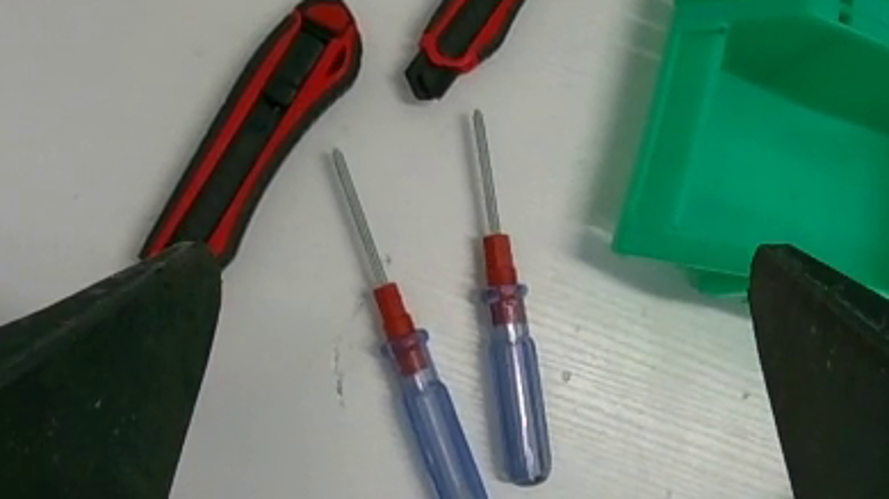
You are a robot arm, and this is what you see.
How far does the TCP still need to travel forward to reach the level of the blue-handled screwdriver seen at column 514, row 347?
Answer:
About 0.092 metres along the axis.
How far do I need to slide sideways to line up with the blue-handled screwdriver seen at column 514, row 347?
Answer:
0.005 metres to the right, more or less.
